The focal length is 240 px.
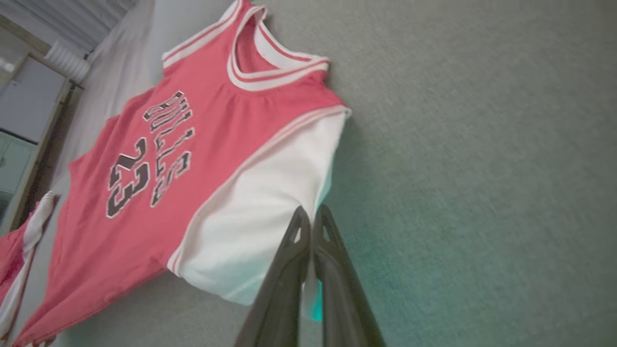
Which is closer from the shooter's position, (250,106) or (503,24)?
(503,24)

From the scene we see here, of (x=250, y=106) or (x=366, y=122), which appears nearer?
(x=366, y=122)

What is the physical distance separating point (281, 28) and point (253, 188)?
0.214 m

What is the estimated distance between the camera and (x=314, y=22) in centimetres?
23.6

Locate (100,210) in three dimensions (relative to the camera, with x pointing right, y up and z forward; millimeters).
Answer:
(-256, -22, 283)

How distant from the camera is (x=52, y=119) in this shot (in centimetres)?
193.3

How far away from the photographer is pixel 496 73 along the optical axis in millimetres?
145

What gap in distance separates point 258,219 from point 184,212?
0.329ft

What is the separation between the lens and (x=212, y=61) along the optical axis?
0.278m

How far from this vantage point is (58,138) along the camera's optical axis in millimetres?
2124

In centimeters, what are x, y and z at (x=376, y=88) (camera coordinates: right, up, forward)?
(5.1, 7.8, 17.7)

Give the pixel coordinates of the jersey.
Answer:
(159, 159)

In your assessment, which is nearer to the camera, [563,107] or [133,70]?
[563,107]

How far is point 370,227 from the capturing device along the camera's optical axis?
151 mm

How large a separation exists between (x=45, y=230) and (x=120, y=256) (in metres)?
0.332

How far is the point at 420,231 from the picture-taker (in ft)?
0.457

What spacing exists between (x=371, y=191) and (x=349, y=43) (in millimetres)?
137

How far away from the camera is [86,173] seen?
1.097ft

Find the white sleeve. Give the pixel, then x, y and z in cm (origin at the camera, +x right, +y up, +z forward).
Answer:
[260,212], at (-2.7, -1.1, 13.2)
